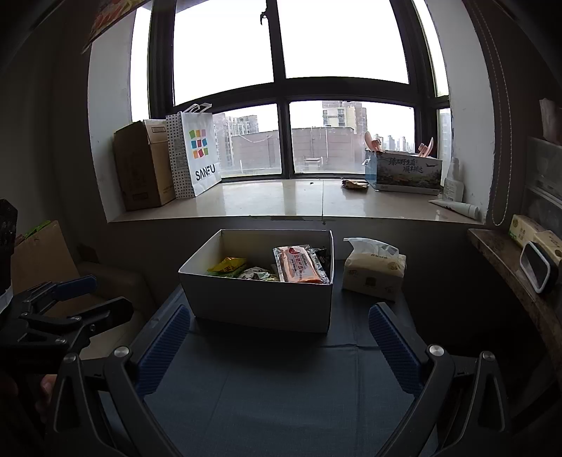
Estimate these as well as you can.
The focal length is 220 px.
Operator: I want to know how far the surface at [161, 278] is from the surface at [205, 208]. No need to be exact.
Robot: Approx. 380 mm.
Operator: I want to know how far the surface at [439, 139] is from the surface at [395, 328]. No need to be exact.
Robot: Approx. 1102 mm.
Operator: I want to know how far the surface at [208, 264] is from the surface at [222, 364]. No need to be exact.
Robot: Approx. 249 mm.
Operator: Out of the surface at [439, 139] and the surface at [222, 364], which is closer in?
Robot: The surface at [222, 364].
Operator: Report the depth value at the surface at [395, 328]. No need to be exact.
Robot: Approx. 84 mm.
